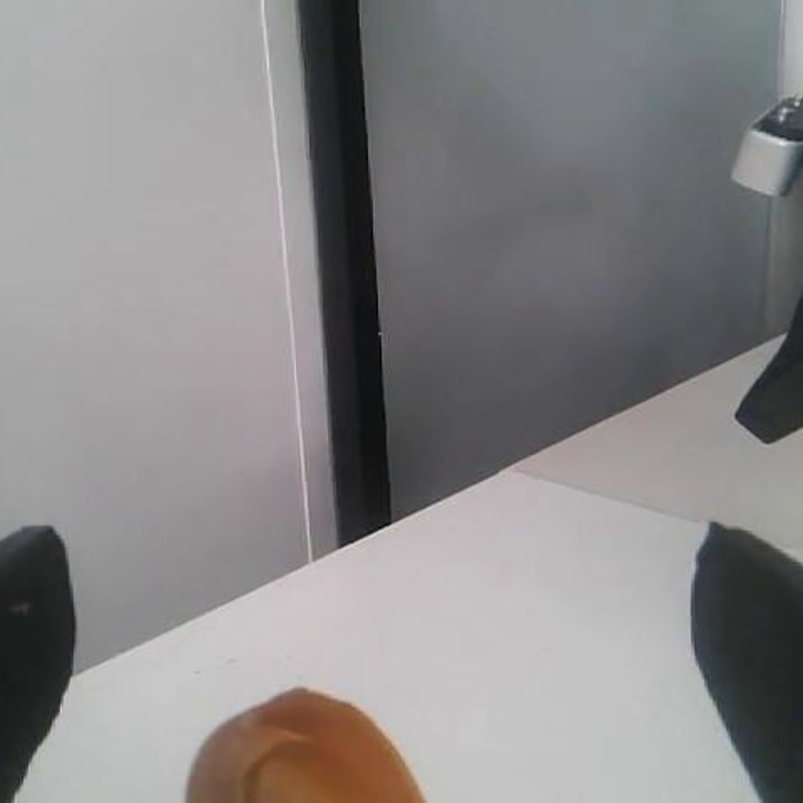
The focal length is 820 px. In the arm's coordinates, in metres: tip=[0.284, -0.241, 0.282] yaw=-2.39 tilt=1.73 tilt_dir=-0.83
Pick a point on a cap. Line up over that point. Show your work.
Cap: pixel (303, 758)
Going straight down, the gripper lands: below the picture
Offset right in the picture ≈ -0.013 m
Offset up in the picture ≈ -0.007 m, ignoring height (the point only appears above the landing spot because of the viewpoint)
Picture right, in the arm's axes = (cos(yaw), sin(yaw)) = (cos(-2.39), sin(-2.39)) = (-0.731, -0.683)
Picture up, in the arm's axes = (-sin(yaw), cos(yaw)) = (0.683, -0.731)
Move = offset right × picture right + offset up × picture up = -0.013 × (-0.731, -0.683) + (-0.007) × (0.683, -0.731) = (0.005, 0.014) m
Goal = tip + move = (0.284, -0.241) + (0.005, 0.014) = (0.289, -0.227) m
Distance to move = √(0.005² + 0.014²) = 0.015 m
Lined up before the move (within 0.02 m)? 0.015 < 0.02, so yes
